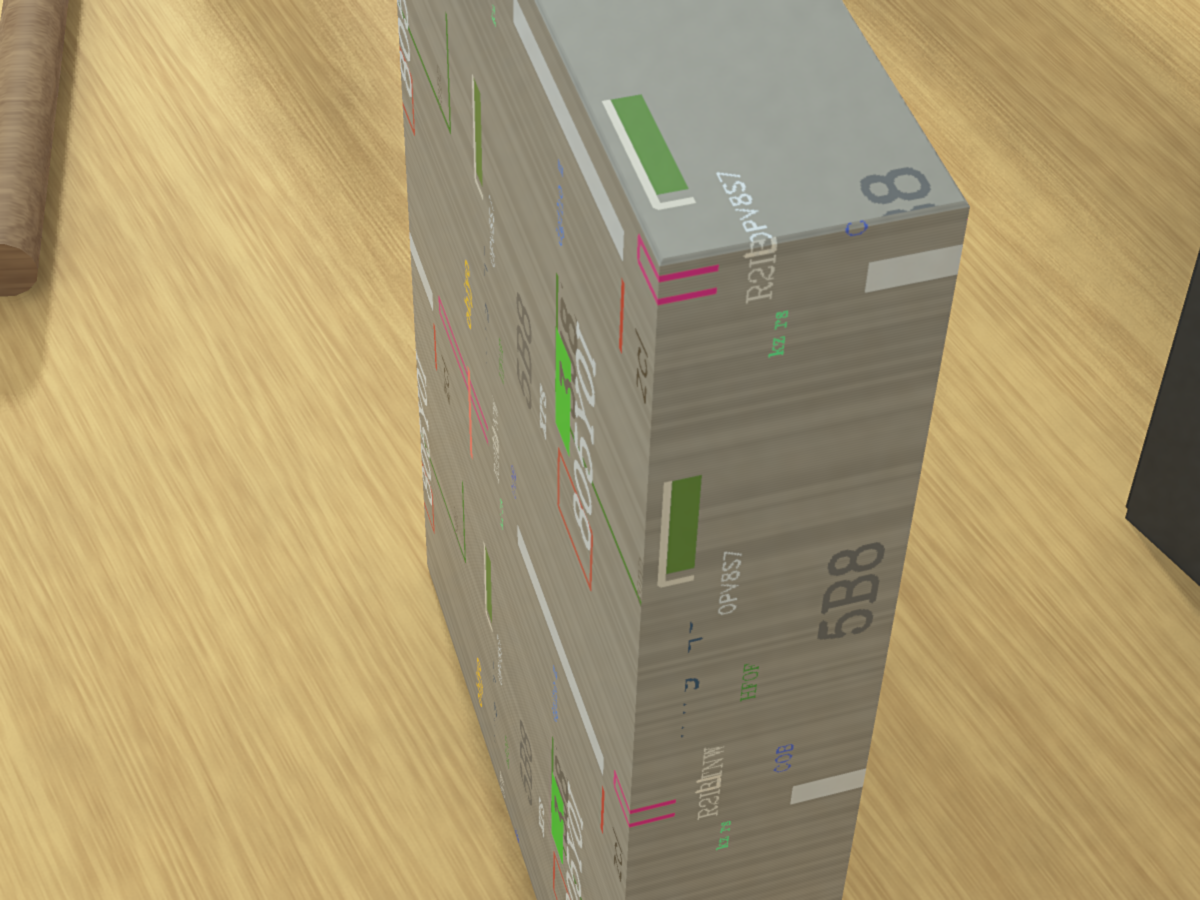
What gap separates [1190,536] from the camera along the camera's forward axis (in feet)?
2.336

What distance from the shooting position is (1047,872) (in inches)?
25.43

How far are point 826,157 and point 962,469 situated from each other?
0.378m

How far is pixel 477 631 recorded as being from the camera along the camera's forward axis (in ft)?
2.104

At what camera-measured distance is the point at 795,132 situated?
1.279 feet

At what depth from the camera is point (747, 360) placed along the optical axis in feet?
1.279

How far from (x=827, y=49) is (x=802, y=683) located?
5.26 inches

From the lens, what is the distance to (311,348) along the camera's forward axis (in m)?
0.782

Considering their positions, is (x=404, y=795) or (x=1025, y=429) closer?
(x=404, y=795)

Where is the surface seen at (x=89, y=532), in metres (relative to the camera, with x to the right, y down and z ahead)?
(-0.162, 0.026, 0.724)

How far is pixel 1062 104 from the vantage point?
88.2cm

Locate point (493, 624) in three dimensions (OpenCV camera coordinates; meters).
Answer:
(-0.029, 0.047, 0.610)

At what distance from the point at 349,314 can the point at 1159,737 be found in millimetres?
309

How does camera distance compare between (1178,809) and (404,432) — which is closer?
(1178,809)

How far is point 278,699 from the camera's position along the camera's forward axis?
26.82 inches

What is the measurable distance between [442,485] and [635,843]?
0.182 meters

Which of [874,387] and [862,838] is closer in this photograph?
[874,387]

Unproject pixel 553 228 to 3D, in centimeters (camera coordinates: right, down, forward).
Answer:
(-0.9, -4.3, 43.8)

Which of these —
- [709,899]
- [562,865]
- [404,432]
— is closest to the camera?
[709,899]

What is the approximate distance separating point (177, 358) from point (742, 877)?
341 millimetres

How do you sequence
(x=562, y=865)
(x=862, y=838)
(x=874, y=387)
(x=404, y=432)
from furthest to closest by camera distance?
(x=404, y=432)
(x=862, y=838)
(x=562, y=865)
(x=874, y=387)

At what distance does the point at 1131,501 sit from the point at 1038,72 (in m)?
0.233

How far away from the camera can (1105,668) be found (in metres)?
0.696
